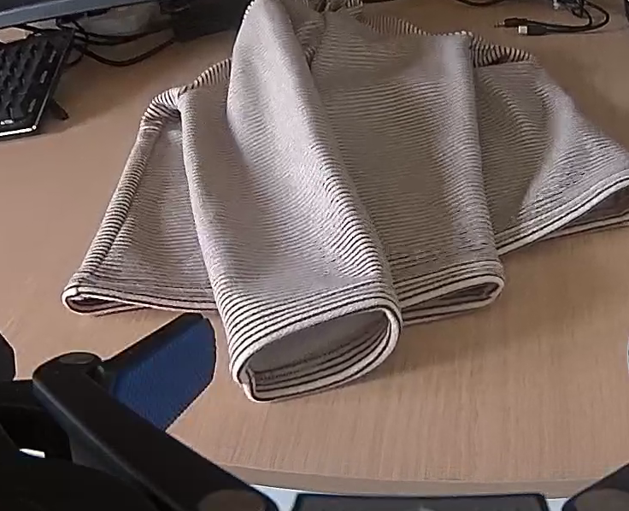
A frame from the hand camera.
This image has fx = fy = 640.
**Question:** the spot at pixel x=478, y=365 or the spot at pixel x=38, y=263 nearer to camera
**Answer:** the spot at pixel x=478, y=365

**Question:** Distance of the spot at pixel x=108, y=420 from the lens? Roughly is fine. Say it as you would aloud.
**Answer:** eight centimetres

**Question:** how far is the spot at pixel x=539, y=484 from the spot at pixel x=38, y=263 in real life
Roughly is fine. Say it as you would aloud.
**Answer:** thirty-two centimetres

**Question:** Is it the case that the spot at pixel x=577, y=291 lies farther from the camera than the spot at pixel x=244, y=102?
**Answer:** no

